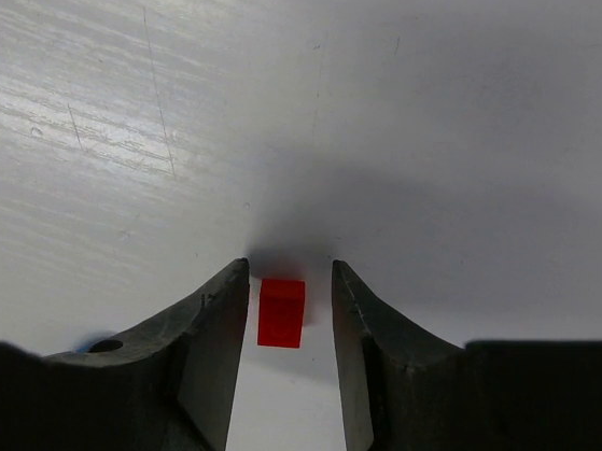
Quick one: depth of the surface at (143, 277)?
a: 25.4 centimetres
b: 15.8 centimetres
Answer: b
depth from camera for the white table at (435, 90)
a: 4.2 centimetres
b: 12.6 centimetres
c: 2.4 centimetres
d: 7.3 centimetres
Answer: b
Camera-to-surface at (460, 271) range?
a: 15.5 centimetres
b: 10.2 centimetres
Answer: a
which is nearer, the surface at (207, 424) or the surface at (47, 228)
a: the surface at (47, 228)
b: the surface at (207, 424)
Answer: b
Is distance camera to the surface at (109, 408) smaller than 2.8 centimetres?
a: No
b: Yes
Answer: a
